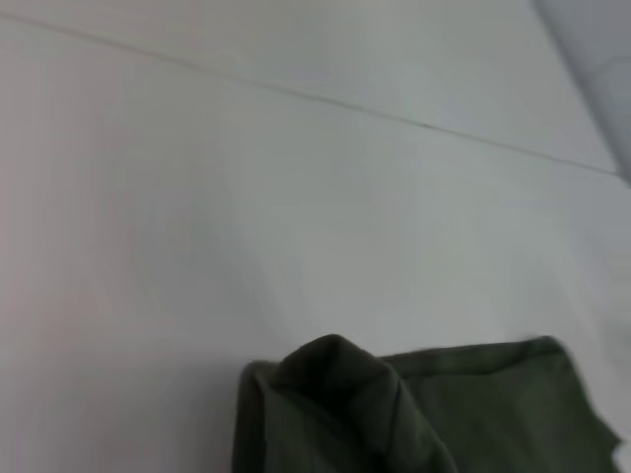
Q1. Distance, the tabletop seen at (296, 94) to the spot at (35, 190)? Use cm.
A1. approx. 24.8 centimetres

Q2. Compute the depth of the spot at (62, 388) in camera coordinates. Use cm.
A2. approx. 29.0 centimetres

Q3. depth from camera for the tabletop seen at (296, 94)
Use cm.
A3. approx. 51.1 centimetres

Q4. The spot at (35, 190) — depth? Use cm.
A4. approx. 32.9 centimetres

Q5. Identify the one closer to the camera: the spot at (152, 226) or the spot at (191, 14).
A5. the spot at (152, 226)

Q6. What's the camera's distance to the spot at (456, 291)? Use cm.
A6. approx. 51.3 centimetres

